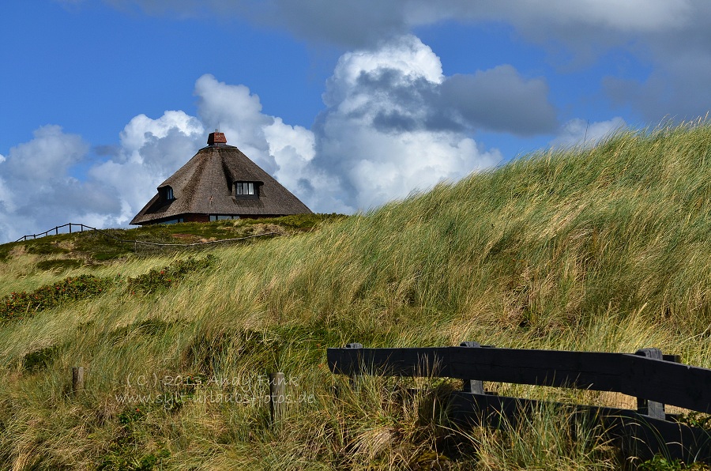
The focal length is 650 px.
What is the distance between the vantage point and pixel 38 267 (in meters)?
27.4

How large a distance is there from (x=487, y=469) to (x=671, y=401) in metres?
1.38

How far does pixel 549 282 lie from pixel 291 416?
13.9 ft

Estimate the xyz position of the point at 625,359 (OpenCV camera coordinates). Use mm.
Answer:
(1858, 851, 4492)

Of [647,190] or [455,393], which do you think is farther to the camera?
[647,190]

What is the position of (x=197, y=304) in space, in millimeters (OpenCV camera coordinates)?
(-2629, 1148, 10828)

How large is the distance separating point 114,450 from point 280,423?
208cm

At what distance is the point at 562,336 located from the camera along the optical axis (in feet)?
24.6

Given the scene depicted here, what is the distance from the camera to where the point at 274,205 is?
54000 mm

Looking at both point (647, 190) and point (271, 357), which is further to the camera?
point (647, 190)

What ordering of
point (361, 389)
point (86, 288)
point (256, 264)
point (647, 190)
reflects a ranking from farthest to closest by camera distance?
point (86, 288) > point (256, 264) > point (647, 190) > point (361, 389)

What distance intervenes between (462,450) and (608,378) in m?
1.46

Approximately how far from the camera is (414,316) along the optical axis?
29.0 ft

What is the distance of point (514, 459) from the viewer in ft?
15.7

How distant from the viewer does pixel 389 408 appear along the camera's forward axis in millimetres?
6008

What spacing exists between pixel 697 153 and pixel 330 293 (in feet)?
26.5

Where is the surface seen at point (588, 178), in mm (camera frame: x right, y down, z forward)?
(4436, -1092, 12438)

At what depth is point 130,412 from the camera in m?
7.67

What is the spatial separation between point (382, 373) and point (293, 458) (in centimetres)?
112

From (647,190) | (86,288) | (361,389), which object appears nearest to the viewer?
(361,389)

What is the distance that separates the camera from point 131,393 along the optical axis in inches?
316

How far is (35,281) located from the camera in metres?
20.9
